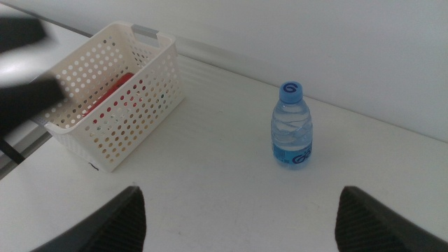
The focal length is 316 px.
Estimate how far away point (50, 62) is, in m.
0.871
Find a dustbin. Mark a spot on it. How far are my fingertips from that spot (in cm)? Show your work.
Where the fingertips would meet: at (238, 213), depth ≈ 11.9 cm
Dustbin: at (141, 99), depth ≈ 57.2 cm
Ahead = object depth - fingertip depth = 57.2 - 11.9 = 45.3 cm
Right of the fingertips ≈ -14.9 cm
Down from the fingertips ≈ -8.4 cm
Straight-line distance = √(ahead² + right² + down²) = √(45.3² + (-14.9)² + (-8.4)²) = 48.4 cm
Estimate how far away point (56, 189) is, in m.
0.583
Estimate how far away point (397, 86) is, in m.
0.515
